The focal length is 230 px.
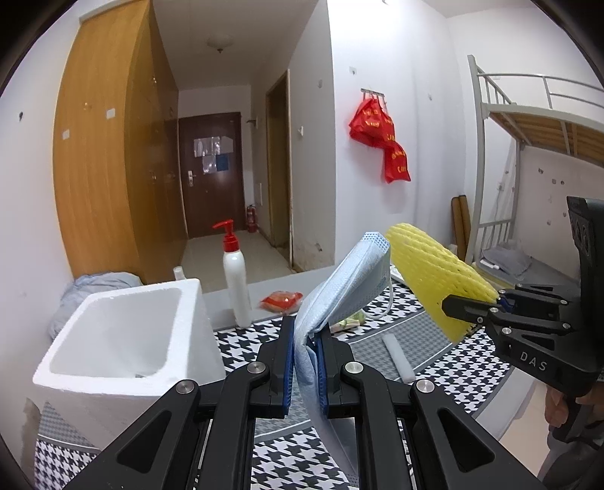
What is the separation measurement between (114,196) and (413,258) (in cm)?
148.3

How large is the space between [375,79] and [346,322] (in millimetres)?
1652

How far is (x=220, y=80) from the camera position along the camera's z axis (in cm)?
262.8

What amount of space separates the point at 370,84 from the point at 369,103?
194 millimetres

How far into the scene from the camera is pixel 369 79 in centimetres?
118.4

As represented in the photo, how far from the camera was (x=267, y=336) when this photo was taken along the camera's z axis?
1.320 ft

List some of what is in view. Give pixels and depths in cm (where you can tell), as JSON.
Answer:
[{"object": "bunk bed", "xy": [542, 127]}, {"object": "light blue face mask", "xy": [345, 279], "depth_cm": 11.7}, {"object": "white foam box", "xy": [116, 339], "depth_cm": 23.4}, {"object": "red packet", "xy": [281, 301], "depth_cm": 46.9}, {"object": "white foam strip", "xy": [398, 357], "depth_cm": 32.4}]

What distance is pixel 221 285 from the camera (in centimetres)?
213.7

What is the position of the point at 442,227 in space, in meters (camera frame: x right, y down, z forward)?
(1.362, -0.344, 1.980)

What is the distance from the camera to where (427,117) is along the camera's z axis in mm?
1470

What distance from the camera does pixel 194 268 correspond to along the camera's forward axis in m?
2.53

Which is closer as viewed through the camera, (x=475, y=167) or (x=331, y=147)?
(x=331, y=147)

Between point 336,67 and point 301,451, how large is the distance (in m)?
1.72

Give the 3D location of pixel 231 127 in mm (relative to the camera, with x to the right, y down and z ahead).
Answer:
(-1178, -2191, 3199)

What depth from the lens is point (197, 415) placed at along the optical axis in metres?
0.06

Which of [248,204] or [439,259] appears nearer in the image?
[439,259]

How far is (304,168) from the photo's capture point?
5.827ft

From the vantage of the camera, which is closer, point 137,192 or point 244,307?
point 244,307
